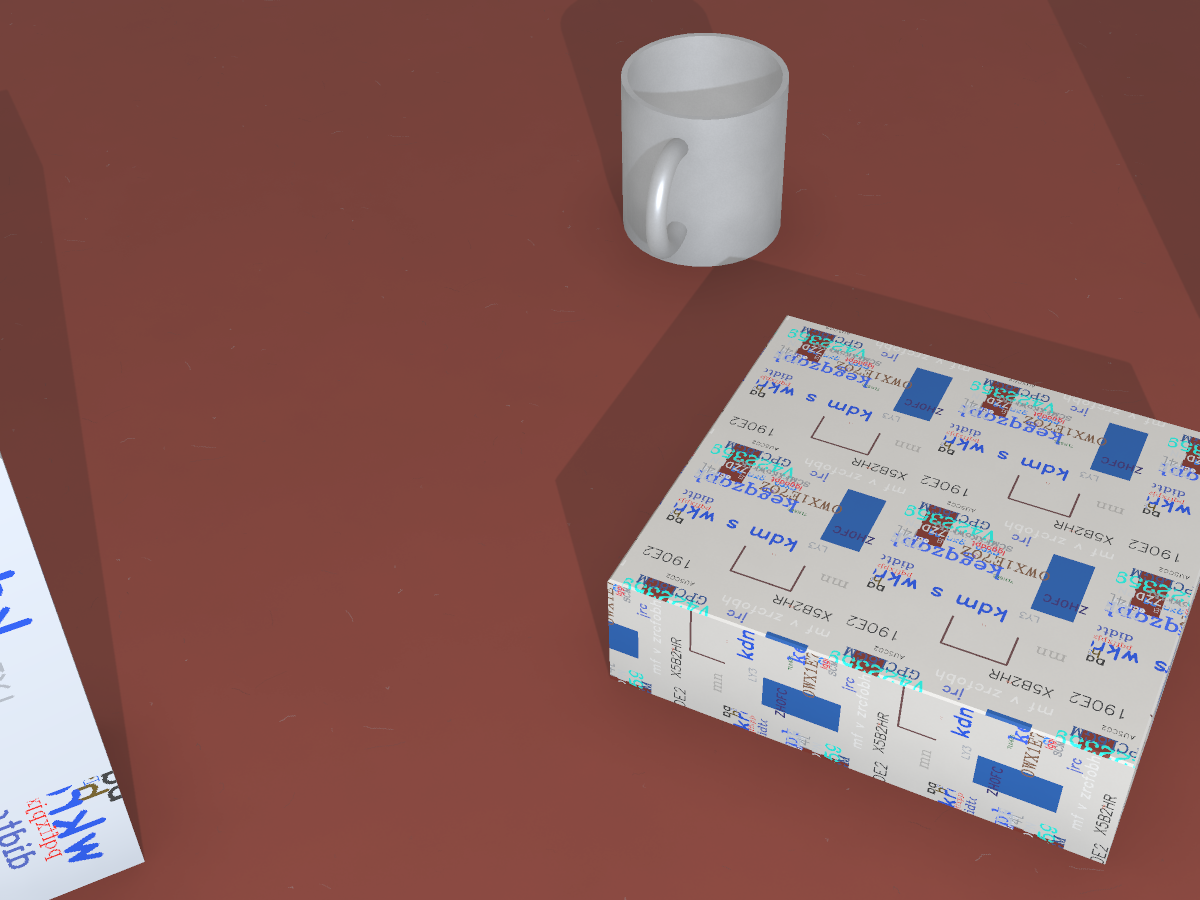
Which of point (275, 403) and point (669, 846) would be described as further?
point (275, 403)

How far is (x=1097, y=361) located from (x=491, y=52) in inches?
16.19

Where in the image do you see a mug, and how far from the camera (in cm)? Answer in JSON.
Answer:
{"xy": [703, 154], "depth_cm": 80.1}

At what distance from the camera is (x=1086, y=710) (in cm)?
56.7

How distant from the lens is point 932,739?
0.588 meters

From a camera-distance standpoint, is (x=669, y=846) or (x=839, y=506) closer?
(x=669, y=846)

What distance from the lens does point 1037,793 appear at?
1.905 feet

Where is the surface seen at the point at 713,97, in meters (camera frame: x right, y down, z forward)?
(0.057, -0.178, 0.867)

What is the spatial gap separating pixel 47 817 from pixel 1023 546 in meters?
0.351

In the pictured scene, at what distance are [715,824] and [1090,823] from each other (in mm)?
128

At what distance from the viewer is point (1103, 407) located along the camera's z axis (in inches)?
26.69

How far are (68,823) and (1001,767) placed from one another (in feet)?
1.026

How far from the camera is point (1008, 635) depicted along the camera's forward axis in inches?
23.31

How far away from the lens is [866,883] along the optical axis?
0.585 m

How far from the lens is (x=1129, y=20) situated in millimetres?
1013

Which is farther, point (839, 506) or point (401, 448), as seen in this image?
point (401, 448)

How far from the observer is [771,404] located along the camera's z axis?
0.684 metres

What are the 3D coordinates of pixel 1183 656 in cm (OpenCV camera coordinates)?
(22.3, 7.9, 65.6)
